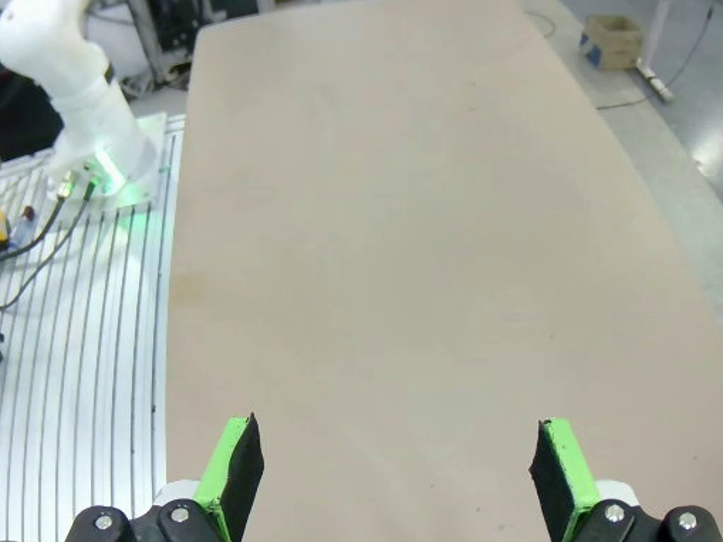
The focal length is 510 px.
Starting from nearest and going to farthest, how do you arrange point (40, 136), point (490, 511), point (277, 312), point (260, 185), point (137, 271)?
point (490, 511) → point (277, 312) → point (260, 185) → point (137, 271) → point (40, 136)

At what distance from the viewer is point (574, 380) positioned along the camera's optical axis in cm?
45.5

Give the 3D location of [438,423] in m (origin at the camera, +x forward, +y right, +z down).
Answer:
(0.445, 0.069, 0.138)

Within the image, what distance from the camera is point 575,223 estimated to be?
21.98 inches

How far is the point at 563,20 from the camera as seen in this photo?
2461mm

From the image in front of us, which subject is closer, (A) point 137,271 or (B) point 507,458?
(B) point 507,458

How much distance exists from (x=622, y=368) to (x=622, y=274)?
0.375ft

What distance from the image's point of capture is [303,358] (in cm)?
49.1

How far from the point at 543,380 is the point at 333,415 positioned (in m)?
0.201

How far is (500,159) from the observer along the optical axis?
62.3cm

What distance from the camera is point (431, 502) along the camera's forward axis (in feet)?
1.328

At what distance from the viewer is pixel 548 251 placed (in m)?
0.539

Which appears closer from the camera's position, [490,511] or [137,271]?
[490,511]

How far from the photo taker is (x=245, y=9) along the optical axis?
2.621 m

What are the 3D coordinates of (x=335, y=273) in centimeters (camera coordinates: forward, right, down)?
(54.4, -2.7, 0.2)

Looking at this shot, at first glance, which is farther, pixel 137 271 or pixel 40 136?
pixel 40 136

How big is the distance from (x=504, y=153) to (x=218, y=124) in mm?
405

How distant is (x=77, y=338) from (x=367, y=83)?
1.896 ft

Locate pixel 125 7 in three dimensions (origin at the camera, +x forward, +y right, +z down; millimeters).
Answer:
(2047, -1125, -1267)

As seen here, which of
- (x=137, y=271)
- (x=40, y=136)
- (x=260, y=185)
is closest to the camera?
(x=260, y=185)

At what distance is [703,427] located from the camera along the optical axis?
409mm

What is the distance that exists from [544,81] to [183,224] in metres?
0.562

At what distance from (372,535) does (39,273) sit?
2.321 feet
